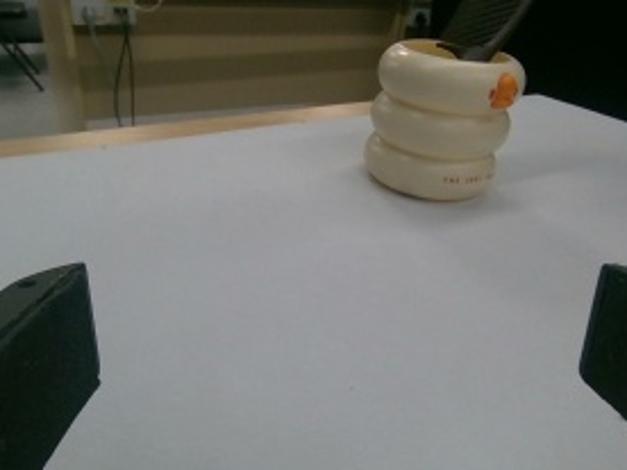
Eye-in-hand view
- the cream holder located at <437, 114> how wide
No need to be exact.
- 99 mm
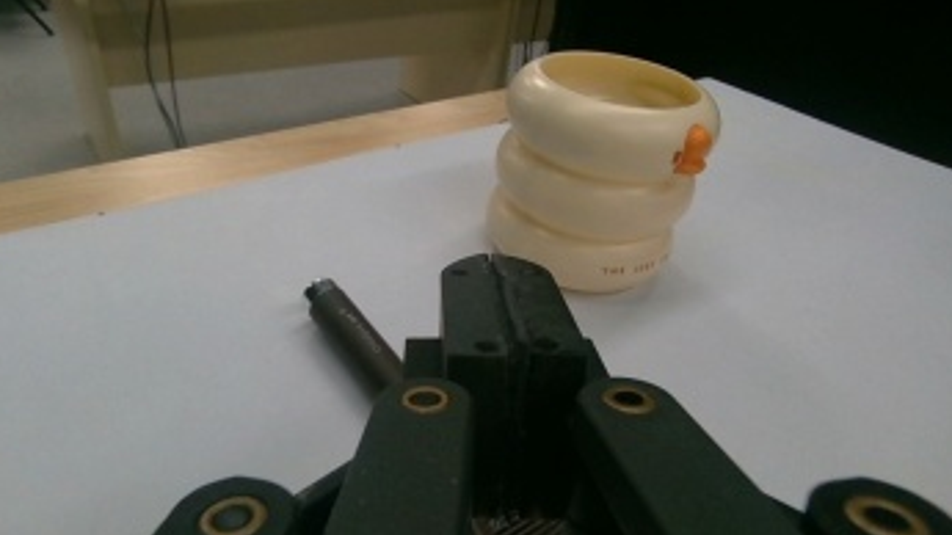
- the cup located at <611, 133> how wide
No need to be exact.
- 96 mm
